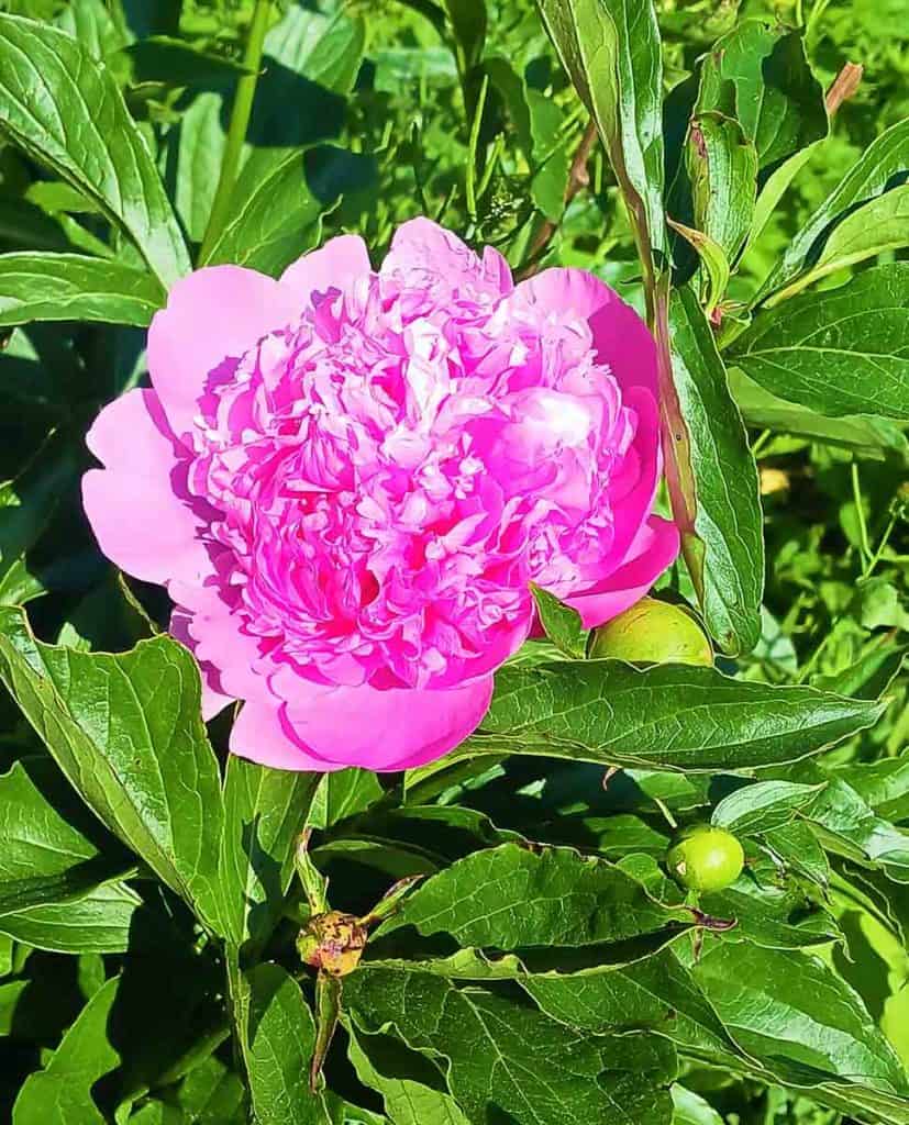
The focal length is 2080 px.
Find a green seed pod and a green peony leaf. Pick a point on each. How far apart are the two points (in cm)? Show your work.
Green seed pod: pixel (653, 636), depth ≈ 52.7 cm
Green peony leaf: pixel (658, 717), depth ≈ 49.8 cm
Gap across the image ≈ 1.9 cm
Depth gap = 52.7 − 49.8 = 2.9 cm
Straight-line distance = √(gap across the image² + depth gap²) = √(1.9² + 2.9²) = 3.5 cm
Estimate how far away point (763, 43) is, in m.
0.566
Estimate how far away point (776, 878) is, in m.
0.575
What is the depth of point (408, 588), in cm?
50.5
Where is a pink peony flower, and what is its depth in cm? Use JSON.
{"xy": [380, 485], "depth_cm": 50.0}
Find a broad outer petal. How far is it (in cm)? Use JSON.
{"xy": [368, 724], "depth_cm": 50.8}
